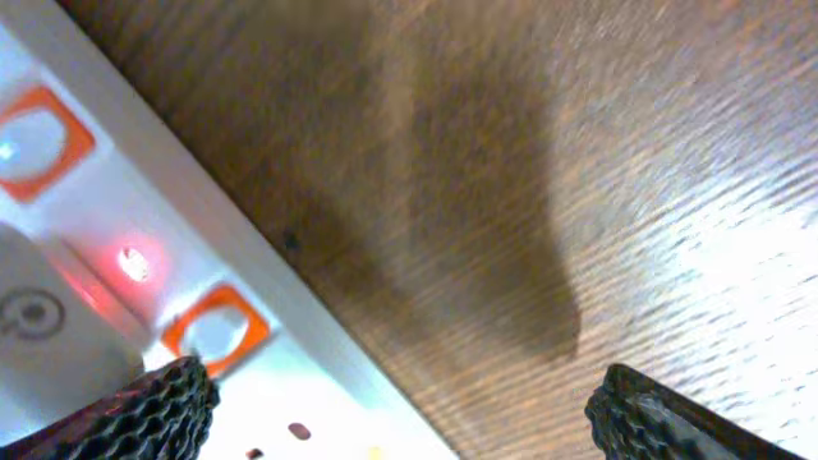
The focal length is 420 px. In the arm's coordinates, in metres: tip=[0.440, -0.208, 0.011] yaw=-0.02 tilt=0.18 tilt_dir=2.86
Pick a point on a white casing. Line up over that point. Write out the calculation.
White casing: pixel (318, 371)
Spot straight below the gripper: (417, 329)
Error right in the image: about -0.020 m
Error up in the image: about 0.000 m
Image right, in the arm's axes = (cos(yaw), sin(yaw)) = (cos(-0.02), sin(-0.02)) = (1.000, -0.020)
Image up, in the arm's axes = (-sin(yaw), cos(yaw)) = (0.020, 1.000)
Move = error right * image right + error up * image up = -0.020 * (1.000, -0.020) + 0.000 * (0.020, 1.000) = (-0.020, 0.000) m
Target = tip + move = (0.440, -0.208) + (-0.020, 0.000) = (0.420, -0.208) m
Distance to move = sqrt((-0.020)^2 + 0.000^2) = 0.02000 m
Lined up before the move (within 0.02 m)? 0.02000 >= 0.02, so no
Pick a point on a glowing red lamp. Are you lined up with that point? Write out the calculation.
Glowing red lamp: pixel (132, 266)
Spot straight below the gripper: (417, 329)
Error right in the image: about -0.059 m
Error up in the image: about 0.027 m
Image right, in the arm's axes = (cos(yaw), sin(yaw)) = (cos(-0.02), sin(-0.02)) = (1.000, -0.020)
Image up, in the arm's axes = (-sin(yaw), cos(yaw)) = (0.020, 1.000)
Move = error right * image right + error up * image up = -0.059 * (1.000, -0.020) + 0.027 * (0.020, 1.000) = (-0.058, 0.028) m
Target = tip + move = (0.440, -0.208) + (-0.058, 0.028) = (0.382, -0.180) m
Distance to move = sqrt((-0.058)^2 + 0.028^2) = 0.064 m
Lined up (within 0.02 m)? 0.064 >= 0.02, so no
